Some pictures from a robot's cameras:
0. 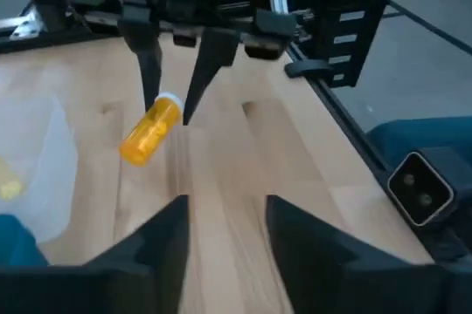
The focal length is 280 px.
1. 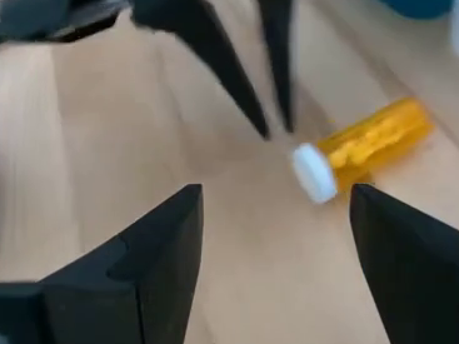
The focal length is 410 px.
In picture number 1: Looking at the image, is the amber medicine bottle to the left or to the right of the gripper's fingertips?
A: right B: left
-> A
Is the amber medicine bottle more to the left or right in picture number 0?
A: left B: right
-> A
